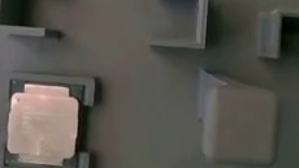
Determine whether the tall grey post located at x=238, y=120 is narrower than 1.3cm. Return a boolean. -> False
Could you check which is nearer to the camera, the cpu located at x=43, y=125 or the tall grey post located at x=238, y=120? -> The tall grey post
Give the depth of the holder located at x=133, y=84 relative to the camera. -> 33.5cm
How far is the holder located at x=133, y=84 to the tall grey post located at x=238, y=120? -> 14.7cm
